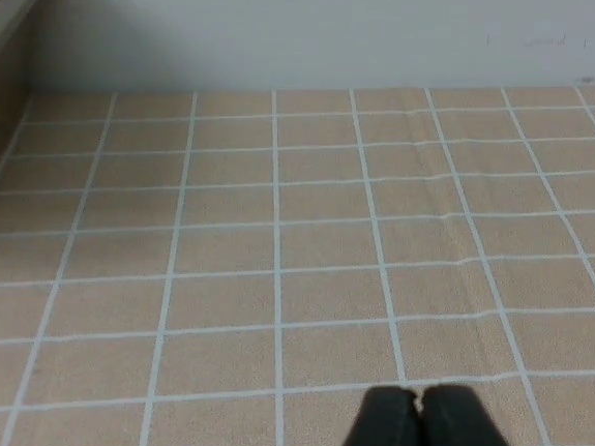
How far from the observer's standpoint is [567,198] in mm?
476

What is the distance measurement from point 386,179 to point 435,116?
0.083m

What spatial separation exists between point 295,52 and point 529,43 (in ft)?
0.484

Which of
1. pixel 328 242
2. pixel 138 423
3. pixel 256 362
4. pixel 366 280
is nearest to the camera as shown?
pixel 138 423

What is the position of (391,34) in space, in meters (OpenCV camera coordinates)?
(0.058, -0.117, 0.579)

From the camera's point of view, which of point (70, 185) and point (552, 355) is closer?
point (552, 355)

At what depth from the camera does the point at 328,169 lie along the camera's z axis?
50.9 cm

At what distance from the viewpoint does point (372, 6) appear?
1.867 ft

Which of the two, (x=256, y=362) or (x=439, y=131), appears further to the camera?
(x=439, y=131)

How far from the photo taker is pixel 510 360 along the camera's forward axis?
14.65 inches

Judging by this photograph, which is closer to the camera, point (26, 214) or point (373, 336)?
point (373, 336)

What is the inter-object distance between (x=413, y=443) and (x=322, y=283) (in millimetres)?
324

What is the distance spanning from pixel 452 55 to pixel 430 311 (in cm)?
23.9

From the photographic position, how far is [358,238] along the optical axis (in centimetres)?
45.2

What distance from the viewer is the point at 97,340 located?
394 millimetres

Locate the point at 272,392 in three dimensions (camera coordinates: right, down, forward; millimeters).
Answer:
(-9, 65, 363)

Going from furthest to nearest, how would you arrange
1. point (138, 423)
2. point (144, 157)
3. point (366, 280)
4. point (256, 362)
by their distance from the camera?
point (144, 157), point (366, 280), point (256, 362), point (138, 423)

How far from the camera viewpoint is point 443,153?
0.522 m

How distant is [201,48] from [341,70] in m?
0.088

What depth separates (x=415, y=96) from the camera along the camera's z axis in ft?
1.918

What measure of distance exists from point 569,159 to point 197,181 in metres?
0.205

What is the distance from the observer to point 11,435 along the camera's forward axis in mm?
350

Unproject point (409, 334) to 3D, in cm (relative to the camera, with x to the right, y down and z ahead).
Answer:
(4.7, 4.7, 38.9)
